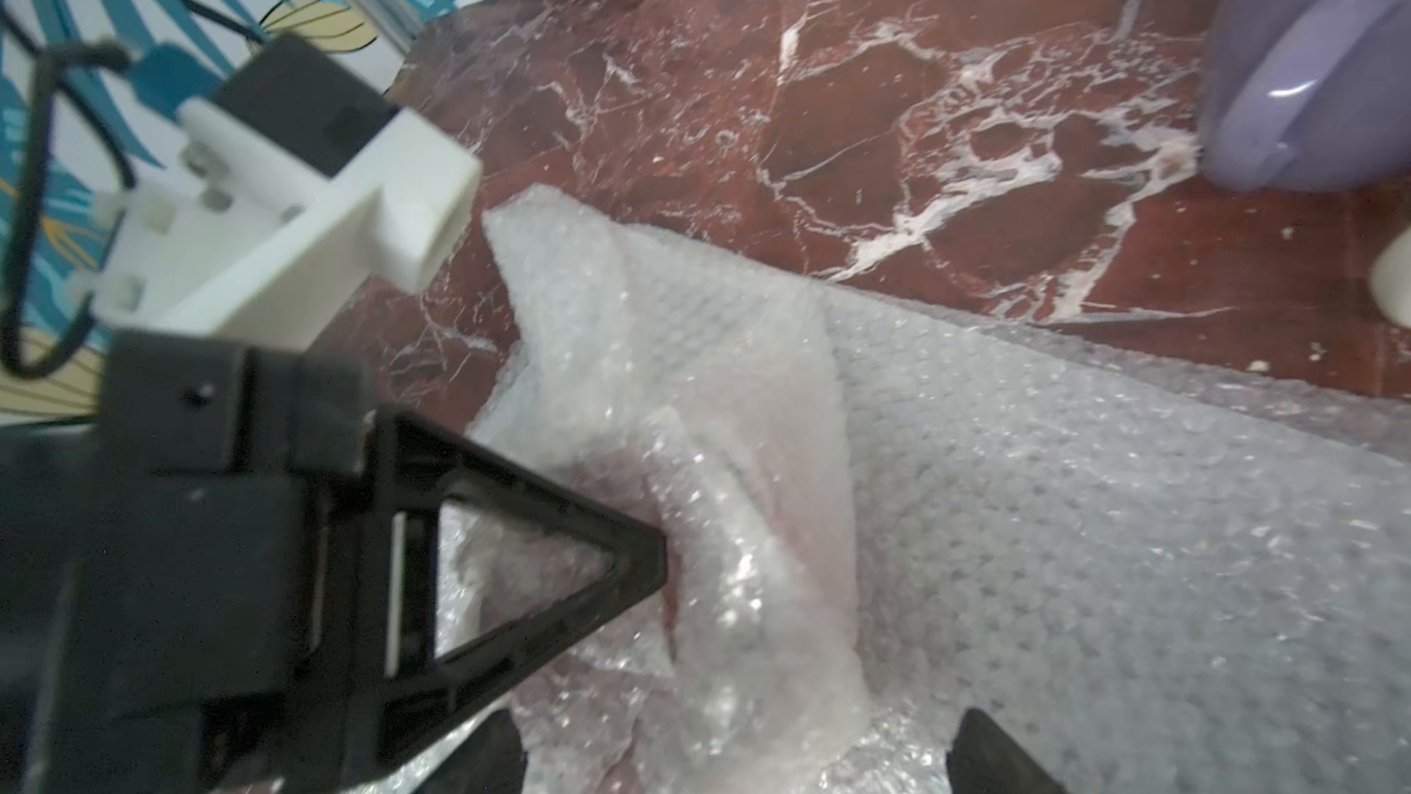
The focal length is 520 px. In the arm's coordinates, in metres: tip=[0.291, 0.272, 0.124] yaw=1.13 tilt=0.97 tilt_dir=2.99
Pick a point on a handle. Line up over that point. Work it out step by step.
Handle: pixel (1249, 151)
Spot straight below the gripper: (848, 723)
Gap right in the image ≈ 0.138 m
Gap up in the image ≈ 0.141 m
Image right, in the arm's axes = (cos(yaw), sin(yaw)) = (cos(1.13), sin(1.13)) = (0.427, 0.904)
Image up, in the arm's axes = (-sin(yaw), cos(yaw)) = (-0.904, 0.427)
Move = gap right × image right + gap up × image up = 0.138 × (0.427, 0.904) + 0.141 × (-0.904, 0.427) = (-0.069, 0.185) m
Goal = tip + move = (0.291, 0.272) + (-0.069, 0.185) = (0.222, 0.457) m
Length of the move = √((-0.069)² + 0.185²) = 0.197 m
Already lined up (within 0.02 m)? 0.197 ≥ 0.02, so no
